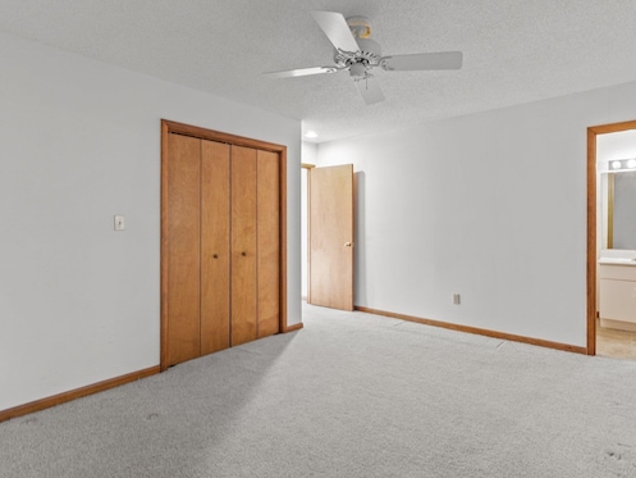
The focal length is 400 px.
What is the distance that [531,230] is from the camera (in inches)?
147

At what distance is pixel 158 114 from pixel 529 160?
3402 mm

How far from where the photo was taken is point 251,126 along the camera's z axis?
160 inches

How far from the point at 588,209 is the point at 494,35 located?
195cm

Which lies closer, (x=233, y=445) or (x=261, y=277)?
(x=233, y=445)

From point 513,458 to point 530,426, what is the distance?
390 mm

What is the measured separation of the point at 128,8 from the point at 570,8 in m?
2.40

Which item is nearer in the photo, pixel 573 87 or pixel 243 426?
pixel 243 426

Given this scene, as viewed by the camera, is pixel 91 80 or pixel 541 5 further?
pixel 91 80

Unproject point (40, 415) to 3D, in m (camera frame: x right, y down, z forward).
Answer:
(-1.71, 1.09, 2.68)

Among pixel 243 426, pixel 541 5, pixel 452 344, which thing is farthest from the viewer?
pixel 452 344

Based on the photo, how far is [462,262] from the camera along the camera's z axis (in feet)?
14.1

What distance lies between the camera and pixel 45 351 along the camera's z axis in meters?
2.81

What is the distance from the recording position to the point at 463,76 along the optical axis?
10.1 ft

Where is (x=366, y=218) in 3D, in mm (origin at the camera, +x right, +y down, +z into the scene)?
(664, -277, 5284)

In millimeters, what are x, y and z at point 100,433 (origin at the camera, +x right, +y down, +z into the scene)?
(-1225, 1104, 2428)

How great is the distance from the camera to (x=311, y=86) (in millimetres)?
3379

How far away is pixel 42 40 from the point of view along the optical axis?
2.69 metres

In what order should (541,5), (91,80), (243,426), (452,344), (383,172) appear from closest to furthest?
(541,5) < (243,426) < (91,80) < (452,344) < (383,172)

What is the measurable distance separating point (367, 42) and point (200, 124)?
199 cm

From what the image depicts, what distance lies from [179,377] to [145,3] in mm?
2568

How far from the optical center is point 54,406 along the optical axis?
9.20 ft

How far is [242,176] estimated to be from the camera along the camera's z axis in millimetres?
4053
